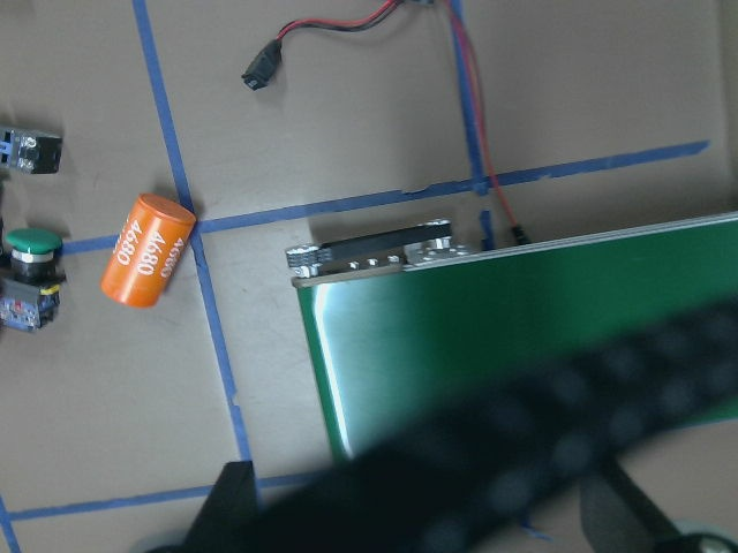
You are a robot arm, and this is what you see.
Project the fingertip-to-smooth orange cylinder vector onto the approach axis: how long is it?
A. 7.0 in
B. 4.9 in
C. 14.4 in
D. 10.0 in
D
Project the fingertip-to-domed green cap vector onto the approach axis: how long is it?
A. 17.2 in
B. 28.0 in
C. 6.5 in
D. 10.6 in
D
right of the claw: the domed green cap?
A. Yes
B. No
B
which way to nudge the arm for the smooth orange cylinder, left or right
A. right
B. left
B
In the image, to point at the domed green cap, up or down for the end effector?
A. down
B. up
B
